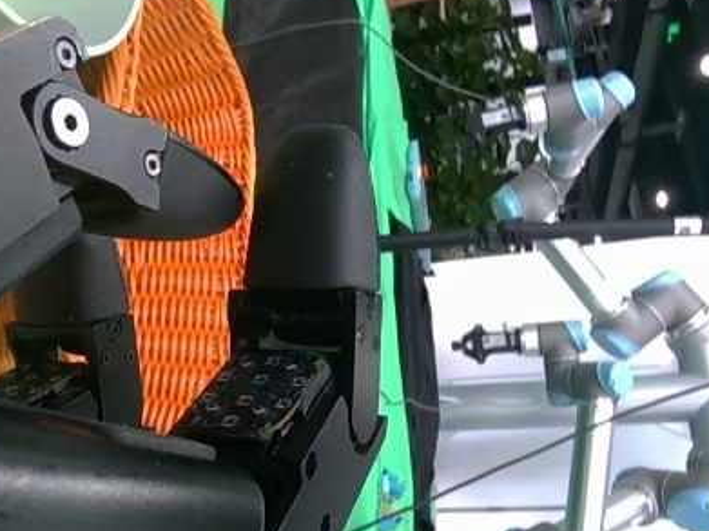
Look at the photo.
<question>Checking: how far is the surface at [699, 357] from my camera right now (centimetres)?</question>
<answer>175</answer>
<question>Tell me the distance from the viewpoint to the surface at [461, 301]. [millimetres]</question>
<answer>2276</answer>
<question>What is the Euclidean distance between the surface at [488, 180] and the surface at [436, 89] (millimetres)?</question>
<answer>735</answer>
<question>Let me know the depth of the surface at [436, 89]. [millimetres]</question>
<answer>4882</answer>
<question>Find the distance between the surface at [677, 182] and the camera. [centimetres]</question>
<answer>681</answer>
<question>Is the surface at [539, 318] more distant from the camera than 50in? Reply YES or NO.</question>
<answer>YES</answer>
